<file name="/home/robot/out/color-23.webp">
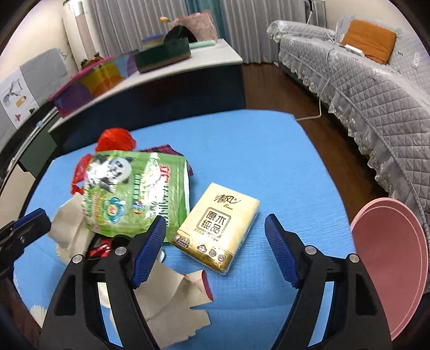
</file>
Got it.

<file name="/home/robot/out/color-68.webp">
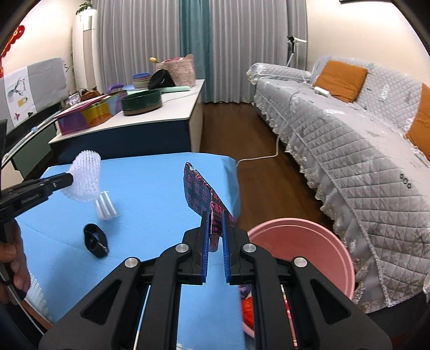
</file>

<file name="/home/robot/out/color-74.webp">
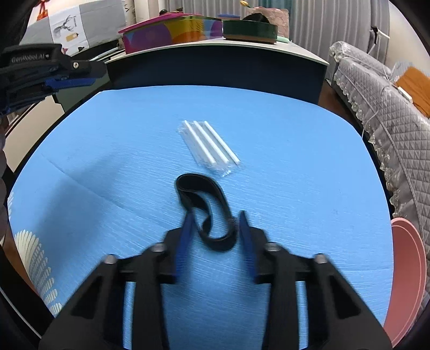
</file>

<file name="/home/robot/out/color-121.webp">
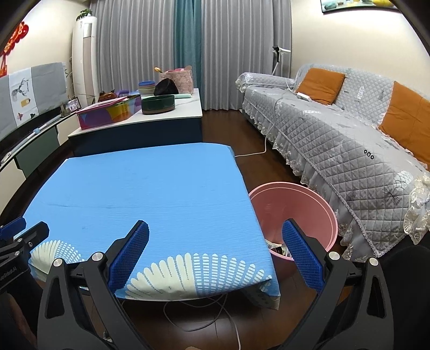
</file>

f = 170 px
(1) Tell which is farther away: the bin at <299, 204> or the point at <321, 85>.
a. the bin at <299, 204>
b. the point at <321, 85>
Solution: b
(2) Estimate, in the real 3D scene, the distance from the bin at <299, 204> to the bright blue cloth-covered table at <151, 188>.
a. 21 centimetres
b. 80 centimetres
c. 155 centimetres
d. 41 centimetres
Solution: d
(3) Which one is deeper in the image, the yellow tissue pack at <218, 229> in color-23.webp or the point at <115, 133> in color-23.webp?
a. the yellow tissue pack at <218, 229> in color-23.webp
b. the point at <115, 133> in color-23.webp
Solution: b
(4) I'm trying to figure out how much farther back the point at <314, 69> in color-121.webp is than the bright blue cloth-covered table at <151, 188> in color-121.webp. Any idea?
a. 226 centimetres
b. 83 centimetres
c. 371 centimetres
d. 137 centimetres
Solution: b
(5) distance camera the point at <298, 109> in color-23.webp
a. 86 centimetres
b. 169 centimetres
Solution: a
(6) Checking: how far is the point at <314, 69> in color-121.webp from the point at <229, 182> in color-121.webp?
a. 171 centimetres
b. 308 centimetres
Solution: a
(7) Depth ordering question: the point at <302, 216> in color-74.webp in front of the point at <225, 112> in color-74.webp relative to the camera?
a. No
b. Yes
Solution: b
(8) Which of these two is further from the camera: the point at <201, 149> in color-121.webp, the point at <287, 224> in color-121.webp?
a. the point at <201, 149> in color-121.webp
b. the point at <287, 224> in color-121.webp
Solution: a
